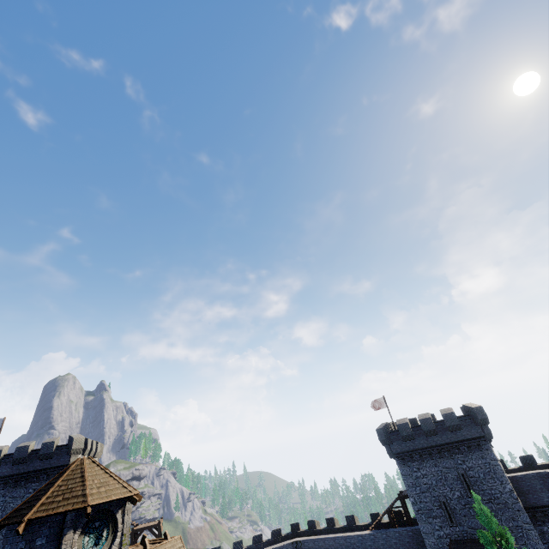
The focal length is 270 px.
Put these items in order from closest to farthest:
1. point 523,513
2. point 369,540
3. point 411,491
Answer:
point 523,513 → point 411,491 → point 369,540

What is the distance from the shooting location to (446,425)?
30.4 meters

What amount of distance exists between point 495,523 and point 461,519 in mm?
8491

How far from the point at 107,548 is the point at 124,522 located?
1080mm

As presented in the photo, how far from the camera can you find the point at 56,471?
3244 centimetres

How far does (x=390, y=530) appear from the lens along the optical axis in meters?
32.4

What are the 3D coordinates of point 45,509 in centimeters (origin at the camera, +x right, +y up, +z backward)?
(-1076, -1100, -1287)

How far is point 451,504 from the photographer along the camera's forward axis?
2842 centimetres

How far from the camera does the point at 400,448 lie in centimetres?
3203

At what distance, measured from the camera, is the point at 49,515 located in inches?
496

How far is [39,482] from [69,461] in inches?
126

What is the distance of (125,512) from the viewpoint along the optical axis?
14828 millimetres

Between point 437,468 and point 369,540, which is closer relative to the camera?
point 437,468

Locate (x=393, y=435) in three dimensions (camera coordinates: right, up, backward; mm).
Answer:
(14175, -19189, -32750)

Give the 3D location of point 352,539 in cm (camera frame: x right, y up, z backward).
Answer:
(961, -3242, -3362)

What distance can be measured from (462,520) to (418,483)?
14.5 ft

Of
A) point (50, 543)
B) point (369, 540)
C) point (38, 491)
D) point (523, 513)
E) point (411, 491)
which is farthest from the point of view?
point (369, 540)

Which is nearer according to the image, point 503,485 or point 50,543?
point 50,543

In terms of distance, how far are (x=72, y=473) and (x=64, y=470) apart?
939mm

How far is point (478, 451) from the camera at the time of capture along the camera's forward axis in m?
29.0

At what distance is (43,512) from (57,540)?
1376mm

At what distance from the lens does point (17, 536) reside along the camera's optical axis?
12.5 m

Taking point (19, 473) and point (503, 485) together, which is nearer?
point (503, 485)
